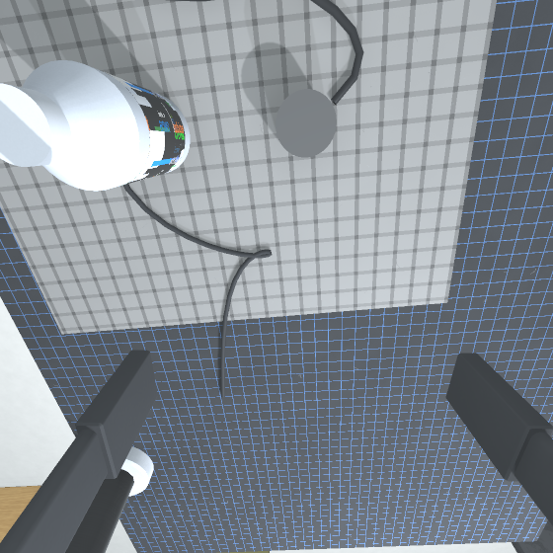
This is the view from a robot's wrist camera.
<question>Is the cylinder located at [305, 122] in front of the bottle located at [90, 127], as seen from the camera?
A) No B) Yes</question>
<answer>A) No</answer>
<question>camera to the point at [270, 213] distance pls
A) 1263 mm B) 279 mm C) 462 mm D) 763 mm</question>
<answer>B) 279 mm</answer>
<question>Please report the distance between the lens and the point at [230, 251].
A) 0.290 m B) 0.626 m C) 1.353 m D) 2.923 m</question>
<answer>A) 0.290 m</answer>
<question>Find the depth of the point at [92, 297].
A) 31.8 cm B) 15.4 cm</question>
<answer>A) 31.8 cm</answer>
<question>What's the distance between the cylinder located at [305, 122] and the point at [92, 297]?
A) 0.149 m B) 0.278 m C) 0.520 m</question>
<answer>B) 0.278 m</answer>
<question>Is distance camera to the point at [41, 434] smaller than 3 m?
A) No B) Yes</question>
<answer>B) Yes</answer>
